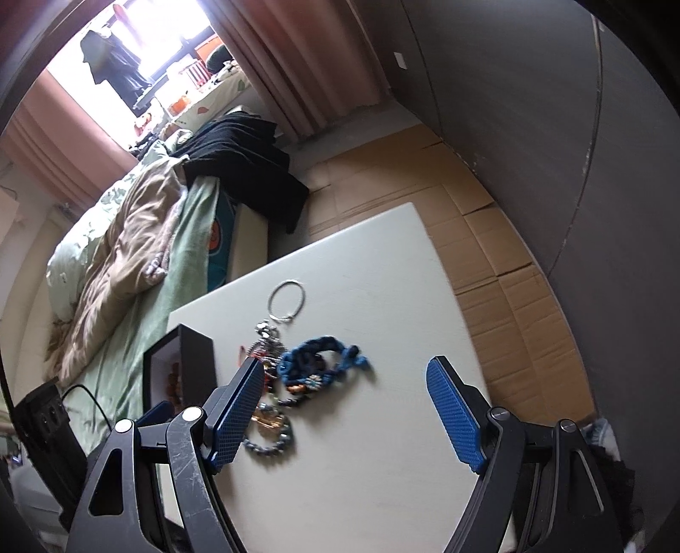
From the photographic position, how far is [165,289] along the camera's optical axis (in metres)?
0.463

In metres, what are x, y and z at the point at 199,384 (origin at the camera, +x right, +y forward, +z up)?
(-0.168, 0.259, -0.107)

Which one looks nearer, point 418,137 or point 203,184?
point 203,184

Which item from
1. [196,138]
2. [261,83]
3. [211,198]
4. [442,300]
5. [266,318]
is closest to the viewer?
[442,300]

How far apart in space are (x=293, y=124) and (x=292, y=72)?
34.3 centimetres

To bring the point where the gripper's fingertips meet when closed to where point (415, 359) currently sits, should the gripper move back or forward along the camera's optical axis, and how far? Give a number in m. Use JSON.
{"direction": "forward", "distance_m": 0.079}

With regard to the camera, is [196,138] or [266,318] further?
[196,138]

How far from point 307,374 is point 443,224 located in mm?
712

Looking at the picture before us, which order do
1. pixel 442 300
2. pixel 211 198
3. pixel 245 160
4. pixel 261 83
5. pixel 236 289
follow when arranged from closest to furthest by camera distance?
1. pixel 442 300
2. pixel 236 289
3. pixel 211 198
4. pixel 245 160
5. pixel 261 83

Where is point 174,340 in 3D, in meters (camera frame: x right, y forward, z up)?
(-0.228, 0.294, -0.065)

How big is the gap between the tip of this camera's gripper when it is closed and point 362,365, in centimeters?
10.2

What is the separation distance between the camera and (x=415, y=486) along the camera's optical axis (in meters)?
0.158

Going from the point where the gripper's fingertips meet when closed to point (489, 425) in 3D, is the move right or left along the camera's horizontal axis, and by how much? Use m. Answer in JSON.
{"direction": "right", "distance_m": 0.045}

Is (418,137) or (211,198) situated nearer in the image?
(211,198)

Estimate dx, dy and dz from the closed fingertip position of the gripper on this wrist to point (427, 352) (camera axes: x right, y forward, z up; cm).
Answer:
(6.8, 7.6, -1.3)

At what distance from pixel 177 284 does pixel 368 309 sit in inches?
16.98

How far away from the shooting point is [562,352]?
18.39 inches

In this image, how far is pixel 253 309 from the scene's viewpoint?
1.036 ft

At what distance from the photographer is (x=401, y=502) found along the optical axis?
155 millimetres

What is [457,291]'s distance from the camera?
26.16 inches

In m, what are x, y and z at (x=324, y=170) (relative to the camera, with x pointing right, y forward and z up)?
(-0.095, 1.199, 0.601)

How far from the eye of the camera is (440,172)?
35.02 inches

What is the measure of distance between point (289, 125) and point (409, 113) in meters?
0.701

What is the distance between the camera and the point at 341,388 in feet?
0.738

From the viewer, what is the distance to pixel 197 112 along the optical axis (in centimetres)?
116.9

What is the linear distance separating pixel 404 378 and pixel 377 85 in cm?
164.4

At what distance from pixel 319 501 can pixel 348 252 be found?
0.850 ft
